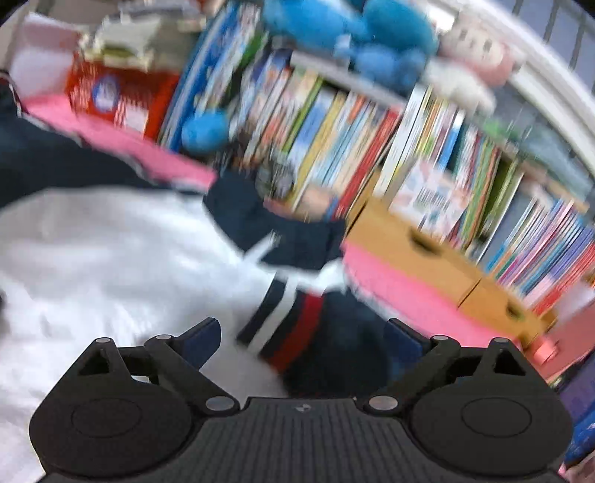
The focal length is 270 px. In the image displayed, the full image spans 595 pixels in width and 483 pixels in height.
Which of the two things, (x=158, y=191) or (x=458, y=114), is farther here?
(x=458, y=114)

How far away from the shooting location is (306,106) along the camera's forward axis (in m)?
0.400

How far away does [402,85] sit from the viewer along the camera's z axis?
376 millimetres

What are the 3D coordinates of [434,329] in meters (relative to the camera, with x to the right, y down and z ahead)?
(0.183, 0.102, 0.346)

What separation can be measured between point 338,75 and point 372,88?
0.055 metres

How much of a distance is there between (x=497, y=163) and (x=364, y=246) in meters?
0.293

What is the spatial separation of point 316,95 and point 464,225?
0.335 metres

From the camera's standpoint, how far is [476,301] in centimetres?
40.5

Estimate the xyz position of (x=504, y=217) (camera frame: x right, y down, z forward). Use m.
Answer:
(0.350, -0.067, 0.385)

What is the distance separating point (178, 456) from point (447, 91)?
0.520 meters

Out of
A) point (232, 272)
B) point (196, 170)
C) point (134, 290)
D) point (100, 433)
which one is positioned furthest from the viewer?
point (196, 170)

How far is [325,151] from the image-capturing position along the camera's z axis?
41.9 cm

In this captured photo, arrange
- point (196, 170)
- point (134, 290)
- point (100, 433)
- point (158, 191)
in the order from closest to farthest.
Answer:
point (100, 433) → point (134, 290) → point (158, 191) → point (196, 170)

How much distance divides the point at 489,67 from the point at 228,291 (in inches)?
21.54

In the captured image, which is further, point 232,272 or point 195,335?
point 232,272

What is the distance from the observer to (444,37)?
346 millimetres

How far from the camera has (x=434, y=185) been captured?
37.1cm

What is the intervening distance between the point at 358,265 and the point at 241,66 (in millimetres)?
366

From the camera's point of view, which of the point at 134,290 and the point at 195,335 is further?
the point at 134,290

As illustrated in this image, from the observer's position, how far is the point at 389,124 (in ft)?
1.247

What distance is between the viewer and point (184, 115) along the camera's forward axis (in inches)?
15.62

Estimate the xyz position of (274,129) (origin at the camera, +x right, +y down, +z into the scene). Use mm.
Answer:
(-45, -205, 418)

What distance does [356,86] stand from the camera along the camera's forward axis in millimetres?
356
